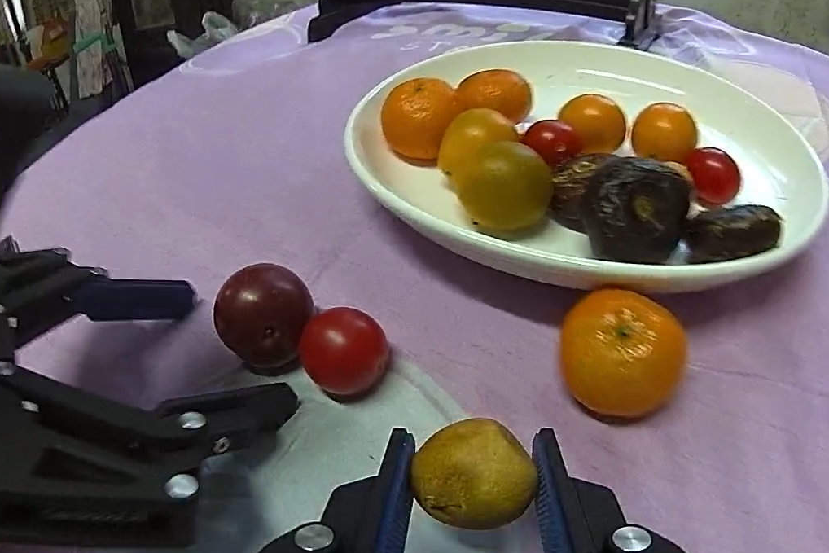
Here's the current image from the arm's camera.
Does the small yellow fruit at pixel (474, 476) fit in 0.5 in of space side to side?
no
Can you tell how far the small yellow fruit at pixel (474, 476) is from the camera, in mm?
102
